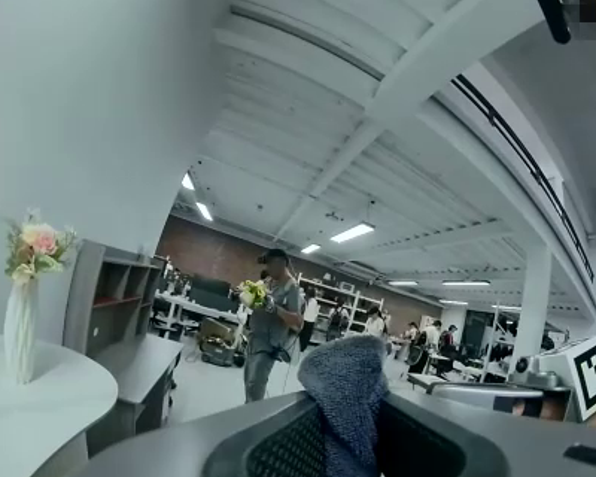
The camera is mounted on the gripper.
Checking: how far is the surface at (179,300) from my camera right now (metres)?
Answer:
Somewhere near 3.35m.
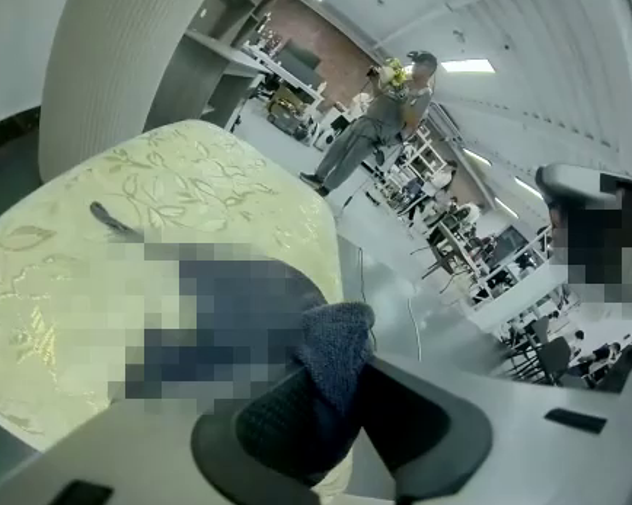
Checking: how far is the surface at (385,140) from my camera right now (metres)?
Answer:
Somewhere near 1.81m.
